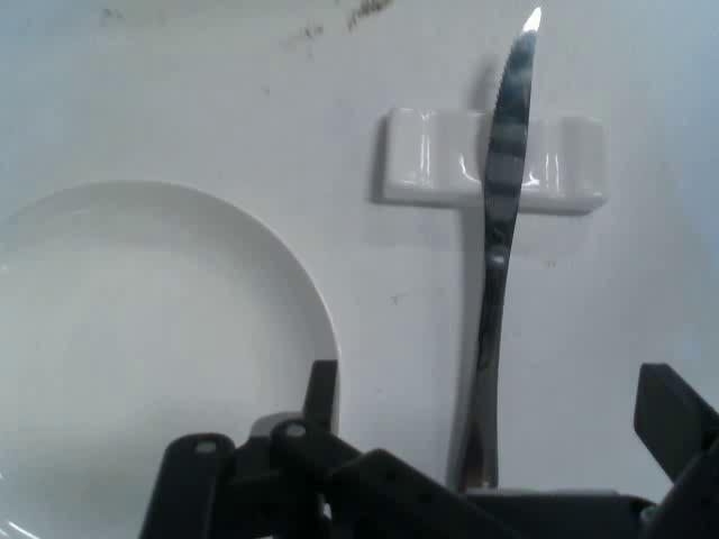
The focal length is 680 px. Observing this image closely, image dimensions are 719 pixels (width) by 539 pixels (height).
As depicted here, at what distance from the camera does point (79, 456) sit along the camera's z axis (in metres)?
0.297

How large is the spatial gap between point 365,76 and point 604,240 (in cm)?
13.9

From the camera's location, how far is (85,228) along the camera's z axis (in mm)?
304

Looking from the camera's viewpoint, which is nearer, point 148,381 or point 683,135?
point 148,381

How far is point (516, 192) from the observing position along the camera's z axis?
310mm

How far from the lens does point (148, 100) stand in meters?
0.325

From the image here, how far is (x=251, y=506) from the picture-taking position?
0.123 meters

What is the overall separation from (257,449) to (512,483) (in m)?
0.210

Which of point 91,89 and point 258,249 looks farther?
point 91,89

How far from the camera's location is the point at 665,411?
0.500 ft

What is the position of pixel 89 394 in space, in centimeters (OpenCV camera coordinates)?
(-11.9, 5.6, 30.2)

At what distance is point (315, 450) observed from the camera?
0.399ft

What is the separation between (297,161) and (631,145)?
16.2 centimetres

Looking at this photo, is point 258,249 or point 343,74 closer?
point 258,249

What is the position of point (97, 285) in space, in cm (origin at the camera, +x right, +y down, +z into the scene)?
(-11.9, 0.8, 30.8)

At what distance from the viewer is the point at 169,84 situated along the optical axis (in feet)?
1.070

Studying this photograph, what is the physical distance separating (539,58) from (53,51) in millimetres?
234

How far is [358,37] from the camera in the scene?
33.2 centimetres

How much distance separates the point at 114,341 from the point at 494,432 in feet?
0.576

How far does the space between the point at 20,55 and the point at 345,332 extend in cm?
20.3

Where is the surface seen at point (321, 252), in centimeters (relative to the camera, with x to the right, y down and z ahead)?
(-1.8, -0.8, 32.0)
